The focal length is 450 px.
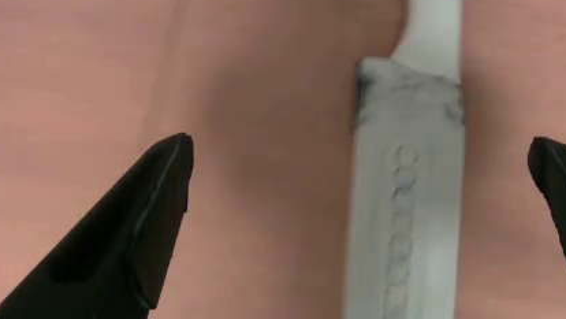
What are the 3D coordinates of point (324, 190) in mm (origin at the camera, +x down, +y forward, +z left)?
(14, 197, -19)

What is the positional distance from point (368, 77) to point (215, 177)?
8.0 cm

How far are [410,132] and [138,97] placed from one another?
125 mm

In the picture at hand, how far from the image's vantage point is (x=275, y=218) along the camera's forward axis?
19.6 centimetres

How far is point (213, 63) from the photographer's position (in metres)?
0.22

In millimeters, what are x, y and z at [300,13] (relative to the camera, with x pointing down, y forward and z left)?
(-72, 219, -9)

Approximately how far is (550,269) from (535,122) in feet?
0.22

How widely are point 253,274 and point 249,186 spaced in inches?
1.49

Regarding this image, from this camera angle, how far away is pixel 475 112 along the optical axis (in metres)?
0.20

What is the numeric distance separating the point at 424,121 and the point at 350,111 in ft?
0.12

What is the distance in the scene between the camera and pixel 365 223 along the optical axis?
0.588 feet

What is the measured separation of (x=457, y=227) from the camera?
6.91 inches

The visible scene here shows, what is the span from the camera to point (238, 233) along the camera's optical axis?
0.644 feet

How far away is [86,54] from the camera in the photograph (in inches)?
8.76

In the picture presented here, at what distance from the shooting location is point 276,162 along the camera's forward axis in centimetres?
20.2

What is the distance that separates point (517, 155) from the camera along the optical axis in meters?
0.19

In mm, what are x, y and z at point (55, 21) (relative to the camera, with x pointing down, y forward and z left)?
(-67, 228, 109)

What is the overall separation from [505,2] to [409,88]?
8.0cm
